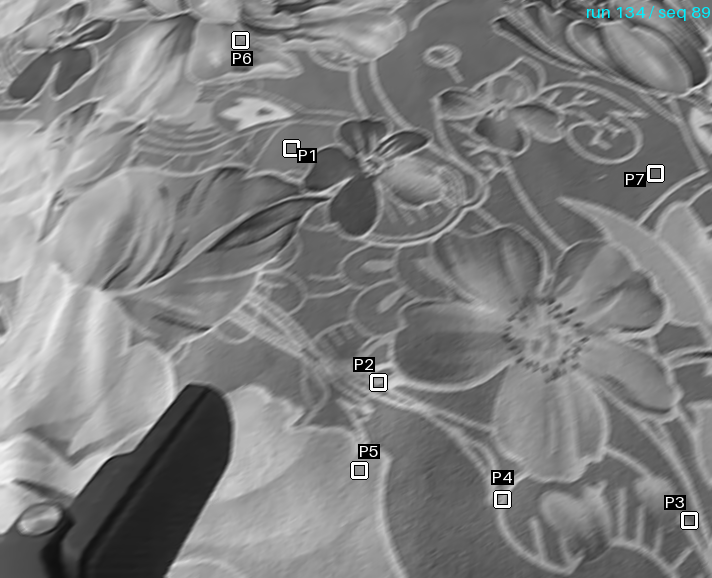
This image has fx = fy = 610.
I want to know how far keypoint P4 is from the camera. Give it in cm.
13.9 centimeters.
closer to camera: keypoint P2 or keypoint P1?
Keypoint P2.
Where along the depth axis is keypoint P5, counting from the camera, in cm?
15.0 centimeters.
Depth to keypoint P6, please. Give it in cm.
25.6 centimeters.
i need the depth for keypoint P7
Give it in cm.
18.0 centimeters.
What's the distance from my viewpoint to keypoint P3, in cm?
12.4 centimeters.
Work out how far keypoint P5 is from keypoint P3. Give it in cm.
8.3 centimeters.
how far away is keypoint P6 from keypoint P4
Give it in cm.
21.9 centimeters.
